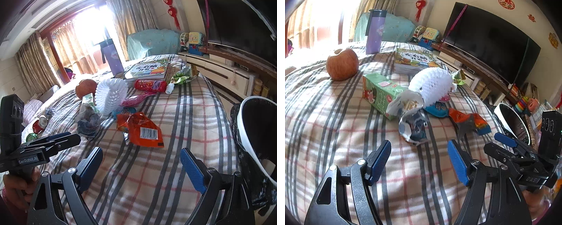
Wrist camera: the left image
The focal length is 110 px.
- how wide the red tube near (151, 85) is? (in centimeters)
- 2.8cm
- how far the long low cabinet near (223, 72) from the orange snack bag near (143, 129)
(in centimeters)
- 114.6cm
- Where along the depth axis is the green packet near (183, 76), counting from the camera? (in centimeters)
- 24.2cm
